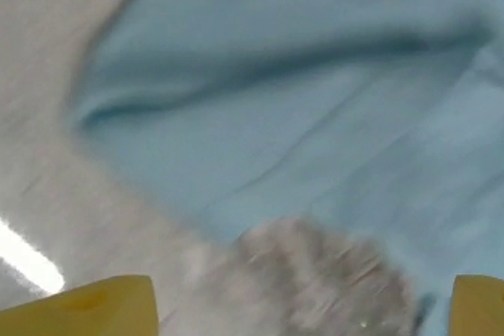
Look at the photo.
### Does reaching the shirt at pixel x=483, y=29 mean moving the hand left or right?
right

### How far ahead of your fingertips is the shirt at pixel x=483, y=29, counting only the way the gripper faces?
around 13cm

